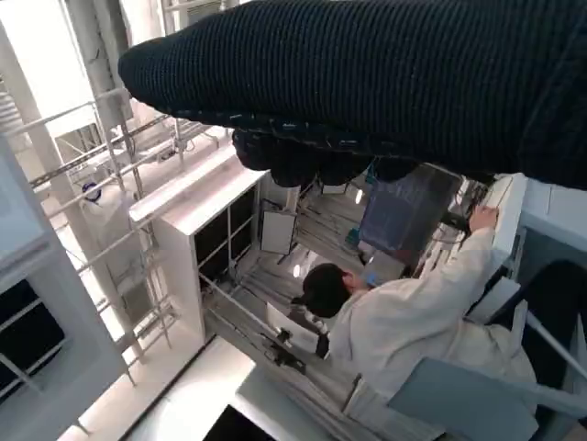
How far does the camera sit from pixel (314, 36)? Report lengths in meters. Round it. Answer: The camera is 0.07 m from pixel (314, 36).
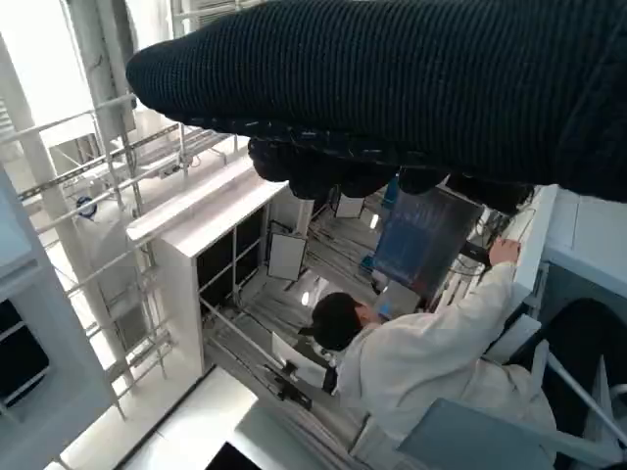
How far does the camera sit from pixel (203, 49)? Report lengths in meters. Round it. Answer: The camera is 0.07 m from pixel (203, 49).
